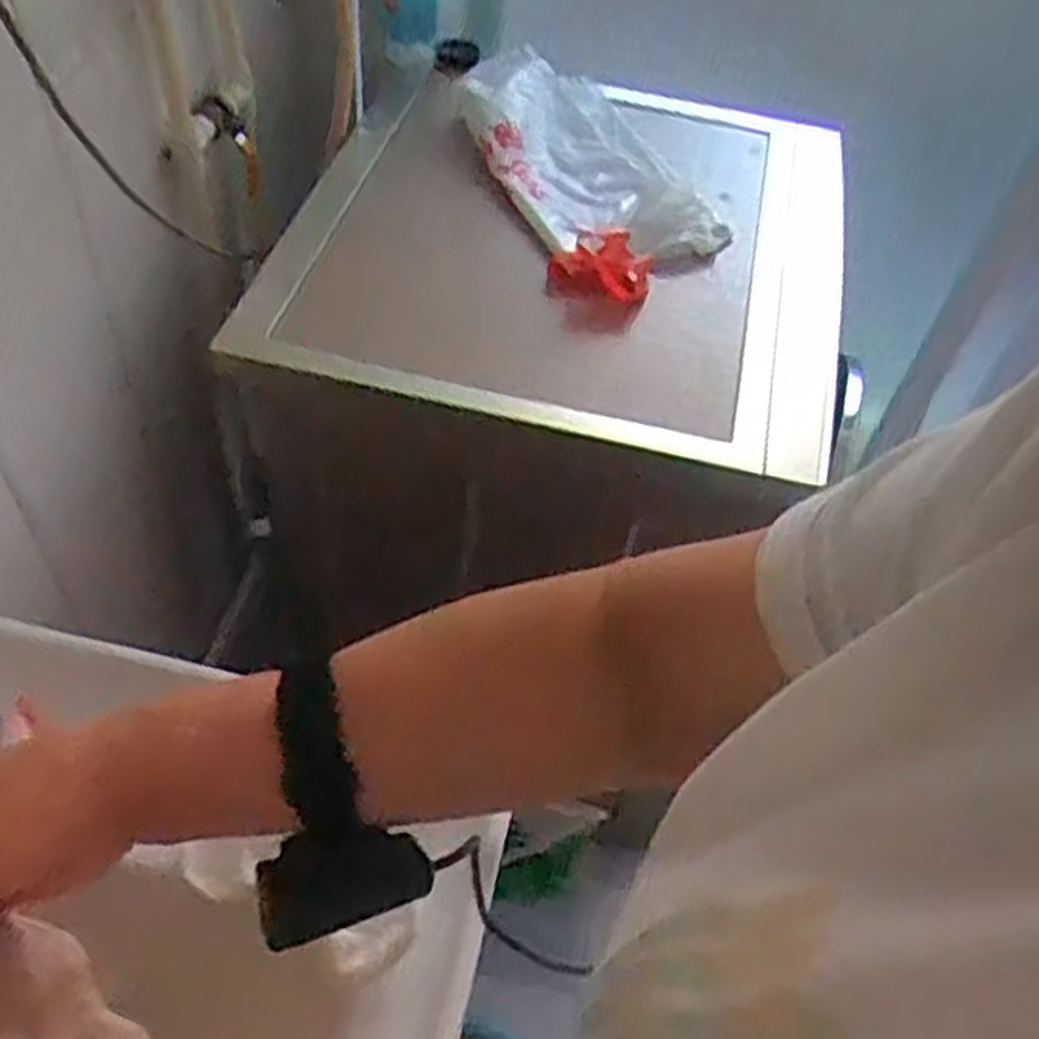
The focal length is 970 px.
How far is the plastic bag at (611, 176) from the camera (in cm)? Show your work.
Opposite edges: (478, 62), (680, 265)
Actual size ~ 31.1 cm
Apparent size = sqrt((680 - 478)**2 + (265 - 62)**2) = 286 px
Distance = focal length * actual size / apparent size = 970 * 31.1 / 286 = 105.5 cm
